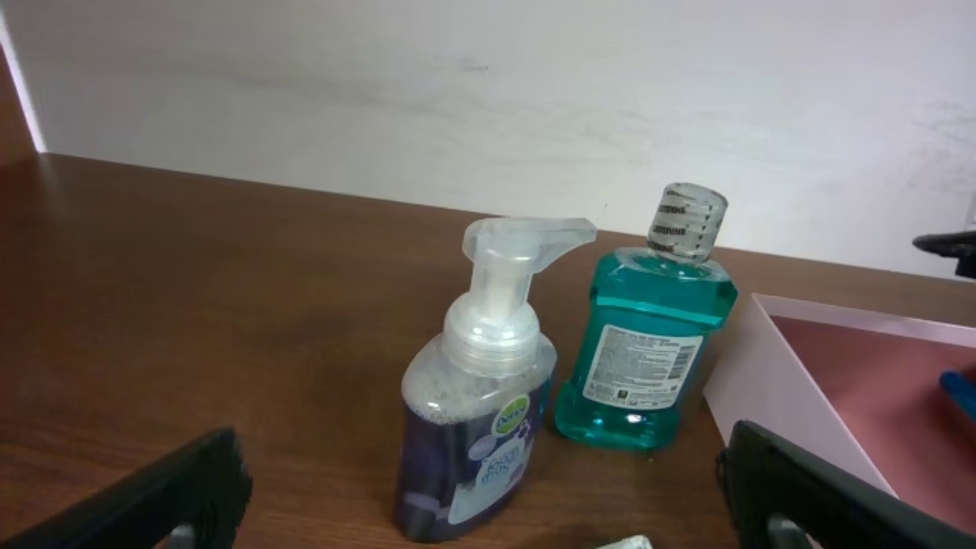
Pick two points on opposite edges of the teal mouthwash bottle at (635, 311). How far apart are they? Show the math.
Real span: about 6.9 cm
Edges: (590, 296), (709, 336)
Span in pixels = sqrt((709 - 590)^2 + (336 - 296)^2) = 126 px
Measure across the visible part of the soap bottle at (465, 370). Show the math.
Real span: about 6.5 cm
Edges: (417, 356), (547, 394)
Span in pixels = sqrt((547 - 417)^2 + (394 - 356)^2) = 135 px
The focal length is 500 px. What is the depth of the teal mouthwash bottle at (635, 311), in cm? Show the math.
Depth = focal length * real span / span in pixels = 500 * 6.9 / 126 = 27.4 cm
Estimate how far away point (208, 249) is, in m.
0.469
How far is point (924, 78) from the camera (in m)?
0.526
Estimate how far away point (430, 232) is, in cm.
56.1
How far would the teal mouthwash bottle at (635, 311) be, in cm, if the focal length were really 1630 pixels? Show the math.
Depth = focal length * real span / span in pixels = 1630 * 6.9 / 126 = 89.3 cm
